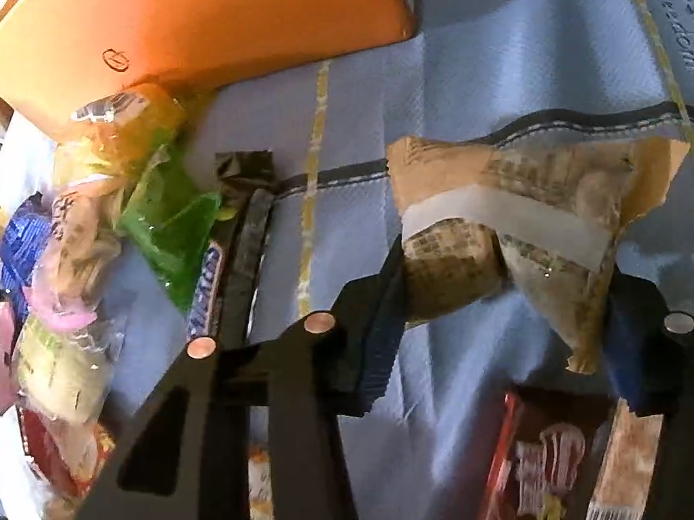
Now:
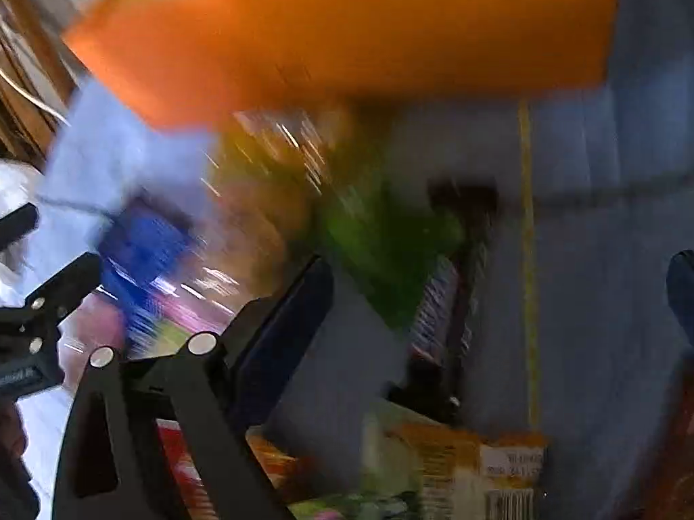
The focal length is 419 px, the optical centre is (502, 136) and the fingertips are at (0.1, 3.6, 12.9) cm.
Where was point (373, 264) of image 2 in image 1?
[150, 244]
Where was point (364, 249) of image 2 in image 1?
[143, 229]
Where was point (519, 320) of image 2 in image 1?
[295, 310]
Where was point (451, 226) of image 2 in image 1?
[217, 203]
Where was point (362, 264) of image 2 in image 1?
[141, 244]
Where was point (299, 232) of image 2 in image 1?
[109, 217]
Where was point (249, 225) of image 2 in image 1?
[72, 212]
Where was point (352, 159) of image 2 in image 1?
[151, 139]
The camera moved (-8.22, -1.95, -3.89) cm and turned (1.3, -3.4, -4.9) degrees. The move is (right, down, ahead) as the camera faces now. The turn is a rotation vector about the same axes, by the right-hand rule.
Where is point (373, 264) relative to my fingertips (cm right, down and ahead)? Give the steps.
Same point in image 1: (150, 244)
Lens distortion: too large to triangulate
Depth: about 16.1 cm
Right of the camera: about -5.3 cm
Down from the camera: about 5.3 cm
From the fingertips = (right, down, depth) - fingertips = (-5.3, 5.3, 16.1) - (0.1, 3.6, 12.9) = (-5.4, 1.7, 3.2) cm
Would closing now pinch that exact spot? no
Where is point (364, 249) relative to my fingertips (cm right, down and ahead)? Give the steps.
Same point in image 1: (143, 229)
Lens distortion: too large to triangulate
Depth: about 16.2 cm
Right of the camera: about -5.7 cm
Down from the camera: about 4.7 cm
From the fingertips = (right, down, depth) - fingertips = (-5.7, 4.7, 16.2) - (0.1, 3.6, 12.9) = (-5.8, 1.1, 3.3) cm
Would closing now pinch that exact spot? no
